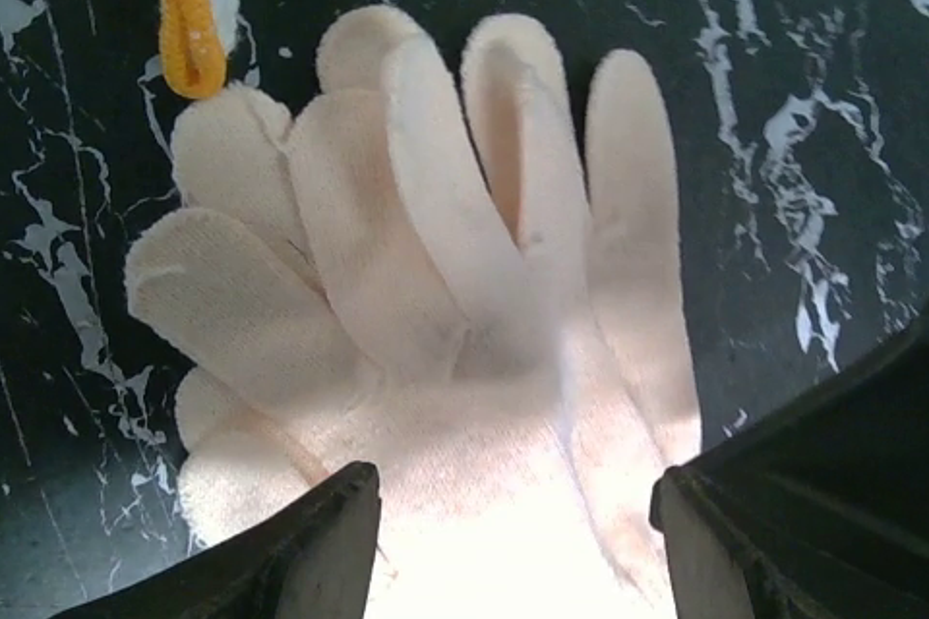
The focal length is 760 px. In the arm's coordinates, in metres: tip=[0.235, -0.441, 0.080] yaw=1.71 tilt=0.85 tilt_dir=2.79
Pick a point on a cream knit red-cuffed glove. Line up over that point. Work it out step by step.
Cream knit red-cuffed glove: pixel (480, 399)
Going straight down, the gripper lands at: (450, 445)
Gap right in the image ~ 0.008 m
Gap up in the image ~ 0.010 m
Image right, in the arm's axes = (cos(yaw), sin(yaw)) = (cos(1.71), sin(1.71)) = (-0.139, 0.990)
Image up, in the arm's axes = (-sin(yaw), cos(yaw)) = (-0.990, -0.139)
Move = gap right * image right + gap up * image up = 0.008 * (-0.139, 0.990) + 0.010 * (-0.990, -0.139) = (-0.011, 0.007) m
New position = tip + move = (0.235, -0.441) + (-0.011, 0.007) = (0.224, -0.434) m
Distance to move = sqrt((-0.011)**2 + 0.007**2) = 0.013 m
Already lined up (within 0.02 m)? 0.013 < 0.02, so yes
